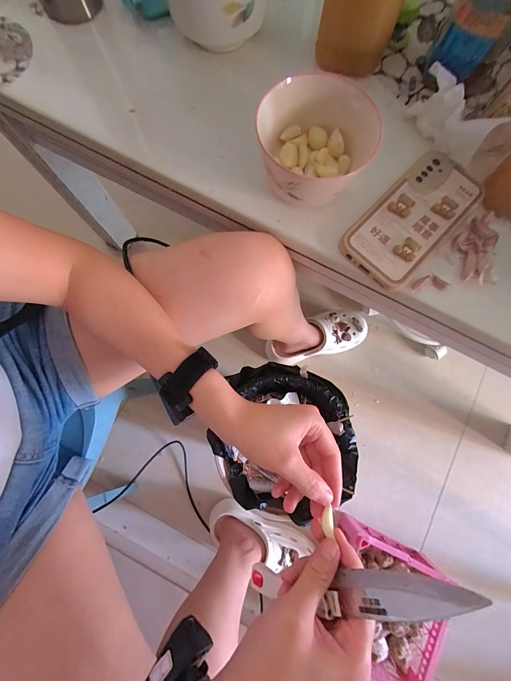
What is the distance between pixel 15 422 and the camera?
289mm

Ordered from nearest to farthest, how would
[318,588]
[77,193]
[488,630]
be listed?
[318,588], [77,193], [488,630]

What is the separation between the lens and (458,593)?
6.27 inches

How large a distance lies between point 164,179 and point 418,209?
276mm

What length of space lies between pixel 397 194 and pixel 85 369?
16.15 inches

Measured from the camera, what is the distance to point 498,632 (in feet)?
2.183

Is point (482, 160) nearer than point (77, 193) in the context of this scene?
Yes

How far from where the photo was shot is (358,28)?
12.06 inches

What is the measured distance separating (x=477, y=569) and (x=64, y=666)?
0.869 m

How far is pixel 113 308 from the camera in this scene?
255 mm

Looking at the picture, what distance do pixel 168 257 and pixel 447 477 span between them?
0.860 meters

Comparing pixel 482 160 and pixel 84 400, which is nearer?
pixel 482 160

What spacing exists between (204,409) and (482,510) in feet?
2.801

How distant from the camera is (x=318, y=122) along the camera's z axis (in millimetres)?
295

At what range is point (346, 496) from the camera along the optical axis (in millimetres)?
445

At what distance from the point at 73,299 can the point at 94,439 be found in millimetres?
272

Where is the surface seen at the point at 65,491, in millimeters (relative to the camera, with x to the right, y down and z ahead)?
(-246, 196, 365)

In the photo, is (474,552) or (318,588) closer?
(318,588)

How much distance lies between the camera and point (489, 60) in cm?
30.2

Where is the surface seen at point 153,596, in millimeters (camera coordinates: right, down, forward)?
(-198, 496, 545)

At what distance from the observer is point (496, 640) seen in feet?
2.178

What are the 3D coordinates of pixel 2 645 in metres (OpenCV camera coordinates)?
(-0.234, 0.282, 0.260)

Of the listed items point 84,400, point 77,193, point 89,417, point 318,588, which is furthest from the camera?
point 77,193
